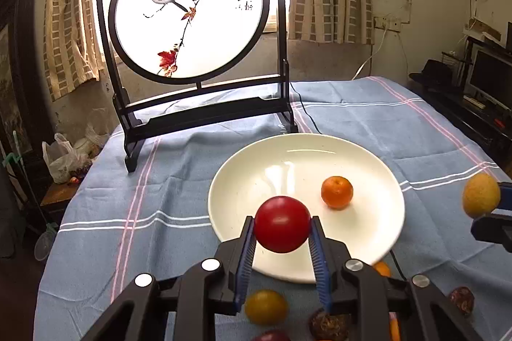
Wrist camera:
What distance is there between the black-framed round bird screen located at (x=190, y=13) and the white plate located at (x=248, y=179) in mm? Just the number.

310

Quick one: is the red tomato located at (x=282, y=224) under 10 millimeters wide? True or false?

False.

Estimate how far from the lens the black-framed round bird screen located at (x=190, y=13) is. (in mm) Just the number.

298

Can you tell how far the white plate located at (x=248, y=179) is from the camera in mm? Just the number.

329

